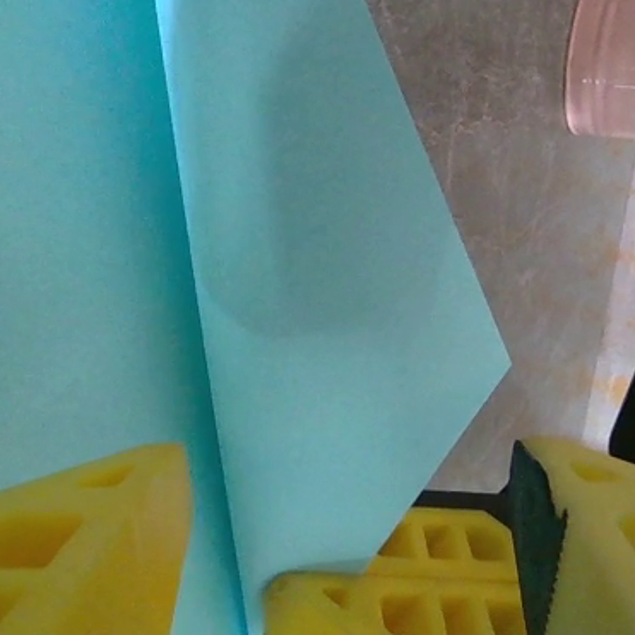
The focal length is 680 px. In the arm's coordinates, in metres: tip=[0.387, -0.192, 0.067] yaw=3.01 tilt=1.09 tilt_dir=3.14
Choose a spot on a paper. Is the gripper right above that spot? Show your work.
Paper: pixel (5, 291)
Spot straight below the gripper: (92, 381)
Gap right in the image ≈ -0.012 m
Gap up in the image ≈ 0.023 m
Image right, in the arm's axes = (cos(yaw), sin(yaw)) = (cos(3.01), sin(3.01)) = (-0.991, 0.131)
Image up, in the arm's axes = (-sin(yaw), cos(yaw)) = (-0.131, -0.991)
Move = gap right · image right + gap up · image up = -0.012 · (-0.991, 0.131) + 0.023 · (-0.131, -0.991) = (0.009, -0.024) m
Goal = tip + move = (0.387, -0.192) + (0.009, -0.024) = (0.396, -0.216) m
Length of the move = √(0.009² + (-0.024)²) = 0.026 m
Lined up (within 0.02 m)? 0.026 ≥ 0.02, so no
